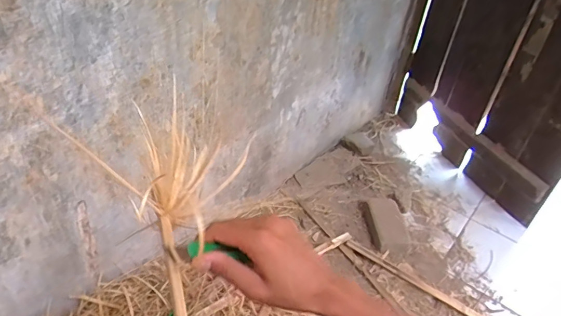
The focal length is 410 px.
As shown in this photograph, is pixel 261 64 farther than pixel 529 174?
No

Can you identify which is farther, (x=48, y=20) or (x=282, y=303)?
(x=48, y=20)

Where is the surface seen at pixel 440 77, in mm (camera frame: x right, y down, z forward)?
(723, -363, 1835)

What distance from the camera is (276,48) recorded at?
3.651 ft

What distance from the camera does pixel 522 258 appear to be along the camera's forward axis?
1298 mm

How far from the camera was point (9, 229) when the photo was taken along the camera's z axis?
729 mm

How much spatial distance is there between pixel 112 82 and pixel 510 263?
1243 mm

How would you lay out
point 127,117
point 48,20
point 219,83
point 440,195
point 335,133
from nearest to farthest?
point 48,20 → point 127,117 → point 219,83 → point 440,195 → point 335,133

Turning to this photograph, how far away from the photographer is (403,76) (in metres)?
1.946

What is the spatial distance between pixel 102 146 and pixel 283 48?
1.870 feet

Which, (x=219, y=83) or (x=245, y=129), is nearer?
(x=219, y=83)

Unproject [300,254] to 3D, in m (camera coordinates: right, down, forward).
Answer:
(0.020, 0.094, 0.396)

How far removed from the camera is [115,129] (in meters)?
0.809

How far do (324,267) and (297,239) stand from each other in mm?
40

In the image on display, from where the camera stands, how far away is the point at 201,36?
0.886m

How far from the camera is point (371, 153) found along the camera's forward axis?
5.415ft

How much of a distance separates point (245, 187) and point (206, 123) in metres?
0.330

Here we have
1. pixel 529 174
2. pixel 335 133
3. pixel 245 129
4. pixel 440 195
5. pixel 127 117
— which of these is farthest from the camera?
pixel 335 133

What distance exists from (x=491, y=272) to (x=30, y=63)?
1294 millimetres

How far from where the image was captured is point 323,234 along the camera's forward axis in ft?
4.267

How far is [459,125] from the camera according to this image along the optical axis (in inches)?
62.42

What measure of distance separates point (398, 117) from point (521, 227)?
747 millimetres

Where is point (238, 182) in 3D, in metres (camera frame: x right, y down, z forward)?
(-0.130, 0.074, 1.247)
